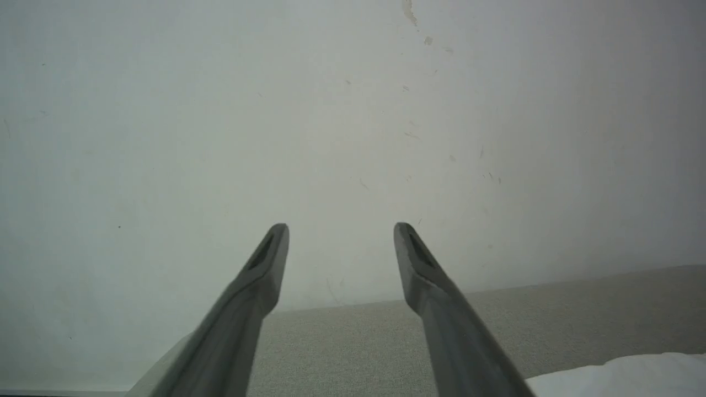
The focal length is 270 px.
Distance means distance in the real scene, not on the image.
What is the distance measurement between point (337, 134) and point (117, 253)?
2.030ft

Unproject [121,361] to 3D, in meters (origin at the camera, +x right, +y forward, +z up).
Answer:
(-0.632, 0.719, -0.468)

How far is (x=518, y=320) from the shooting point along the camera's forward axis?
40.3 centimetres

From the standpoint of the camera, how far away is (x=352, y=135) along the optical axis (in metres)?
0.571

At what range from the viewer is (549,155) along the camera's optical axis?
557mm

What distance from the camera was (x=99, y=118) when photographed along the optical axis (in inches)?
23.43

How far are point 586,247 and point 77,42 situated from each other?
1.217 meters

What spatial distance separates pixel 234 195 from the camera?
611 mm

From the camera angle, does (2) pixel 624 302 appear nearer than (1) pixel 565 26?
Yes

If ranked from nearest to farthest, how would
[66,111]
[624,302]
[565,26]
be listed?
[624,302], [565,26], [66,111]

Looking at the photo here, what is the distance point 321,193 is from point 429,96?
301mm

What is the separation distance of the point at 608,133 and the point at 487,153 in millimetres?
253

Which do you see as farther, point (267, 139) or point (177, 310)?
point (177, 310)

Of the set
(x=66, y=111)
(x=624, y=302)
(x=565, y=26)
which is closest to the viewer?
(x=624, y=302)

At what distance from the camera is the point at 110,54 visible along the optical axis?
0.567 m

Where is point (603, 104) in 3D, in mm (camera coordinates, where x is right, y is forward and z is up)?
(513, 532, 178)

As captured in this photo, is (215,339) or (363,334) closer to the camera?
(215,339)

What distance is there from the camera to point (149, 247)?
0.648 m

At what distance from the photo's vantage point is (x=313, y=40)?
54.0 cm

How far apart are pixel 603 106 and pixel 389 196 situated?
47.2cm

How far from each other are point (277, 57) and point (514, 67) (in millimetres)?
473

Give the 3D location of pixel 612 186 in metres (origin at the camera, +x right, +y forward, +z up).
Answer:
(0.559, 0.562, 0.011)

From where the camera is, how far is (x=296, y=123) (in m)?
0.573
